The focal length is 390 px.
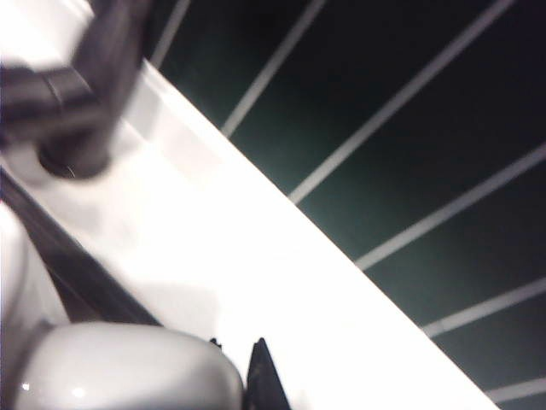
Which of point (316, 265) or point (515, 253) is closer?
point (515, 253)

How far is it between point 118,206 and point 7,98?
118 millimetres

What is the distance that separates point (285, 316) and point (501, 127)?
0.683ft

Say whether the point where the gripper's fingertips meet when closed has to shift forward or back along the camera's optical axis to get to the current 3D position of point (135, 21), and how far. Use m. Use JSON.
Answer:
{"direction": "forward", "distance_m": 0.110}

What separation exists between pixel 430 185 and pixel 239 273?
16.3 centimetres

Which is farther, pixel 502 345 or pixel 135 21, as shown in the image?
pixel 502 345

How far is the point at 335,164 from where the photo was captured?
0.921ft

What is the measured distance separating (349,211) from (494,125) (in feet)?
0.365

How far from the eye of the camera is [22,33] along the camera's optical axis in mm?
325

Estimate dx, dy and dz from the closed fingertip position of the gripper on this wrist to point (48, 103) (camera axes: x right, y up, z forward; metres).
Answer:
(-0.113, 0.090, 0.111)

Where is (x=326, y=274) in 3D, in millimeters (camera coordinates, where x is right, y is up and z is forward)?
(39, -58, 316)

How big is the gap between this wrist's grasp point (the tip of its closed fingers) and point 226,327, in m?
0.202

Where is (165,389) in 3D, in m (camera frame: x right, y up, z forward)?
(-0.021, -0.035, 0.074)

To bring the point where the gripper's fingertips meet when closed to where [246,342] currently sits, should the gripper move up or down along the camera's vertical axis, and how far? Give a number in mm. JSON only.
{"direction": "down", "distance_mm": 66}

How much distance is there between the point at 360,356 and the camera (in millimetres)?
342

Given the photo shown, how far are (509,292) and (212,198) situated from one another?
0.234m

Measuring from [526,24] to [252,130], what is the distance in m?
0.183

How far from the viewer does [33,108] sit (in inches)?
7.86

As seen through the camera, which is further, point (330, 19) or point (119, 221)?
point (119, 221)

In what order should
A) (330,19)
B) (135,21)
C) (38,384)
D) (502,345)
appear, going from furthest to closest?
(502,345) → (330,19) → (135,21) → (38,384)

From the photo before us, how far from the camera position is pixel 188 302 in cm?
28.2

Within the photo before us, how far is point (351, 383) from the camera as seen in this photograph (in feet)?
1.055

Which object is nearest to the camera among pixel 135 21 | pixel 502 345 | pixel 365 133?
pixel 135 21

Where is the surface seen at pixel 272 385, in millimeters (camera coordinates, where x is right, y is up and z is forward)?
(-1, -37, 80)

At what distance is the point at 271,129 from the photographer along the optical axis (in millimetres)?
293

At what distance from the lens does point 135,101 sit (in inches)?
12.61

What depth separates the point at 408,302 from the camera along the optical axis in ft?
1.011
